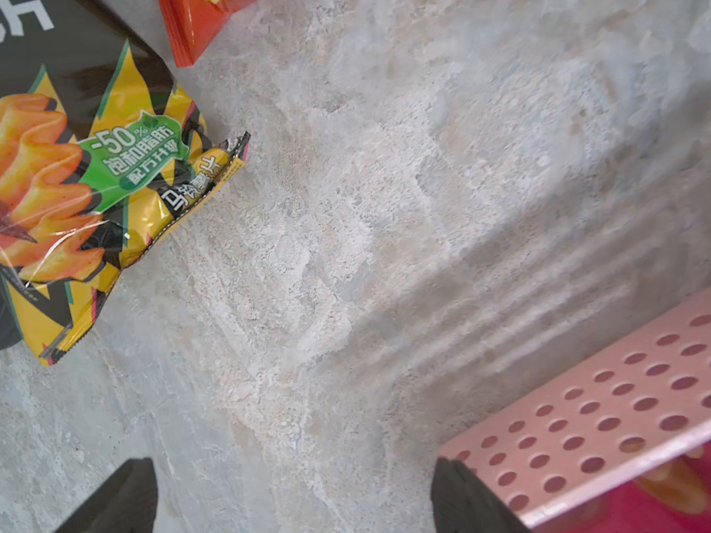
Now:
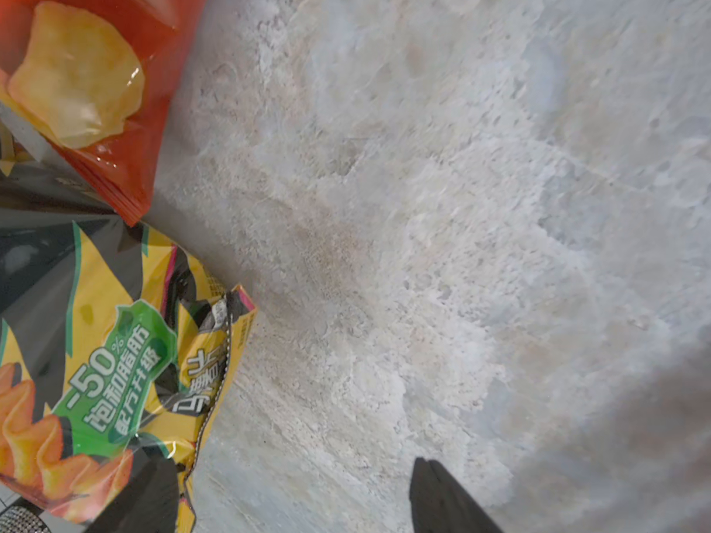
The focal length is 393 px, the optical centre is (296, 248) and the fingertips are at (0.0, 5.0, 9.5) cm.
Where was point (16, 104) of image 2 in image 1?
out of view
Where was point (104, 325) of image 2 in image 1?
[127, 116]
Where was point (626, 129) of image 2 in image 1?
[462, 145]
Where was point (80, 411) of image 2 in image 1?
[101, 155]
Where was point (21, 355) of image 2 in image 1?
[57, 95]
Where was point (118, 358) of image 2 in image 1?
[140, 139]
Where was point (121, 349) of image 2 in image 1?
[144, 134]
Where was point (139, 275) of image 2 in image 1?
[164, 102]
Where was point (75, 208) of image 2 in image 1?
[127, 32]
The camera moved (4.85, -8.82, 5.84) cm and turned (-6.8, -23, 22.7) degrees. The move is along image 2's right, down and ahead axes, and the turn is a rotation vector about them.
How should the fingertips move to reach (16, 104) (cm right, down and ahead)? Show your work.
Match in image 1: out of view, so can't triangulate
Depth ≈ 11.2 cm
Right of the camera ≈ -8.0 cm
Down from the camera ≈ -3.9 cm
From the fingertips = (right, down, depth) - fingertips = (-8.0, -3.9, 11.2) - (0.0, 5.0, 9.5) = (-8.0, -8.9, 1.7) cm
Between the fingers? no
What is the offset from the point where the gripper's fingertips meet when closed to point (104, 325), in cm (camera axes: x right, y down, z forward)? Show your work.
Match in image 1: (127, 116)
Lens distortion: small
With the camera's turn undone = (127, 116) rotated by (6.8, 23, -22.7) degrees = (245, 122)
Parallax in y = 122 - 325 = -203 px
Pixels from centre = 122 - 248 = -126 px
Depth = (focal length · move down - pixels from centre · move ahead) / parallax = (393 · (-8.82) - (-126) · 5.84) / (-203) = (-3466.26 - (-735.84)) / (-203) = -2730.42 / (-203) = 13.5 cm
Right of the camera = (x - centre x) · depth / focal length = (104 - 296) · 13.5 / 393 = -6.6 cm
Down from the camera = (y - centre y) · depth / focal length = (325 - 248) · 13.5 / 393 = 2.6 cm
From the fingertips = (right, down, depth) - fingertips = (-6.6, 2.6, 13.5) - (0.0, 5.0, 9.5) = (-6.6, -2.4, 4.0) cm
Between the fingers? no
